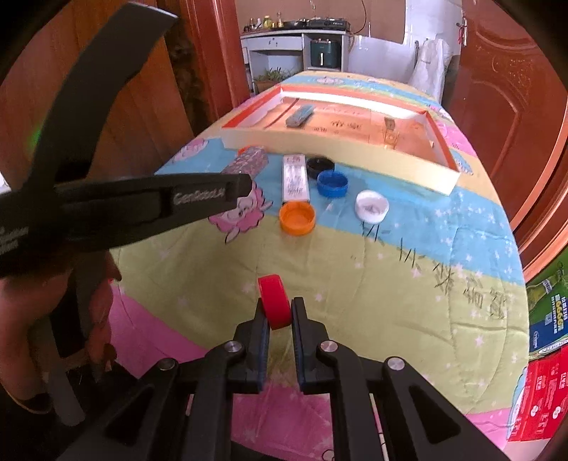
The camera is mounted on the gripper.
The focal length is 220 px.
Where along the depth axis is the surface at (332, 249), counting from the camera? approximately 0.17 m
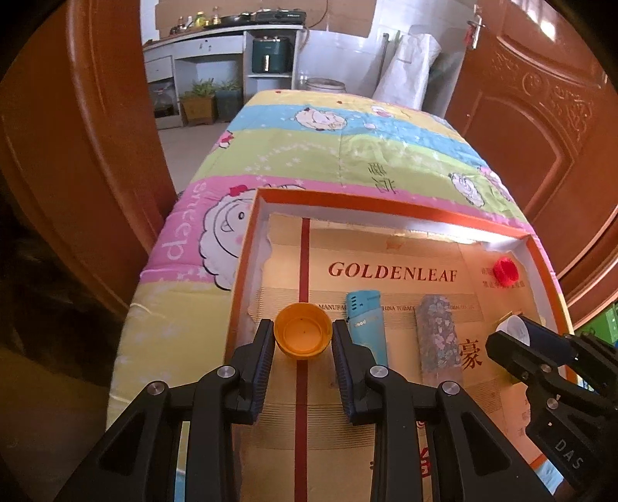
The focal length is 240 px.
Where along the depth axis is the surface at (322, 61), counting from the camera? approximately 1.35 m
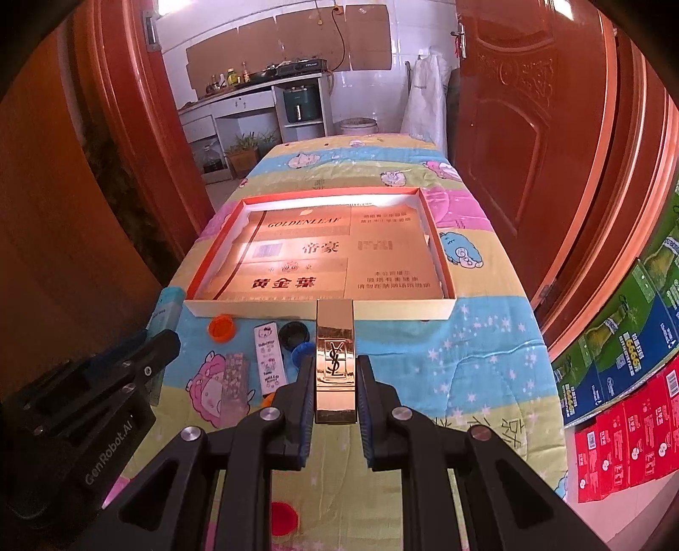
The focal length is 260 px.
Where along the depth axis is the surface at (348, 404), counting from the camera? approximately 0.10 m
